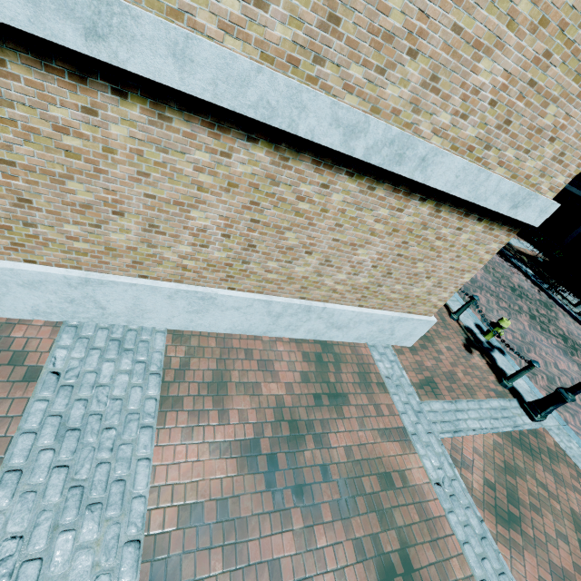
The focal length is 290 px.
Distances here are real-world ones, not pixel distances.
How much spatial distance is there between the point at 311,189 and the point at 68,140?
2.36m

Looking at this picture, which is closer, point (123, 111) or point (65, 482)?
point (123, 111)

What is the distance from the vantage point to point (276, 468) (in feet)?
11.7

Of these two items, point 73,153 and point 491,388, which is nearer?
point 73,153

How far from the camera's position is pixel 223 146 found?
2859 mm

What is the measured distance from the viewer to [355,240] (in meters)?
4.04

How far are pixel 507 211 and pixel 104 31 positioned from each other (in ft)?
16.0

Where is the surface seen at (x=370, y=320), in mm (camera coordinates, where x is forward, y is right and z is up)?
(5348, 1479, -560)

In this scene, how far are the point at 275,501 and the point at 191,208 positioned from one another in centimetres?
346

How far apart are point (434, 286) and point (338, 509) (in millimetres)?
3757

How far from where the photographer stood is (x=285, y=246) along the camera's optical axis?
12.7 ft

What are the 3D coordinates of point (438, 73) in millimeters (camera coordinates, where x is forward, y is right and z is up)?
(2787, 1424, 2086)

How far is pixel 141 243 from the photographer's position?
3.42 meters

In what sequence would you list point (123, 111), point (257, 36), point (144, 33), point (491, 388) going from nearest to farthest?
point (144, 33)
point (257, 36)
point (123, 111)
point (491, 388)

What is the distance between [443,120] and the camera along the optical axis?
10.2 feet

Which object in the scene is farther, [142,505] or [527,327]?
[527,327]

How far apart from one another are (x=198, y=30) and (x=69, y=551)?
4.38 metres

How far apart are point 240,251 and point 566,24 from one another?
3943 mm

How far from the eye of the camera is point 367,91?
9.09 feet

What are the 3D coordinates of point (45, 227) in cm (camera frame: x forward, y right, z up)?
(306, -258, 66)

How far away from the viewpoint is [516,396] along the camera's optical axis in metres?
6.54

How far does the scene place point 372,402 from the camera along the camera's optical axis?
4863mm

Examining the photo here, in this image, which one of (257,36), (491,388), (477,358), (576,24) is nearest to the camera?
(257,36)
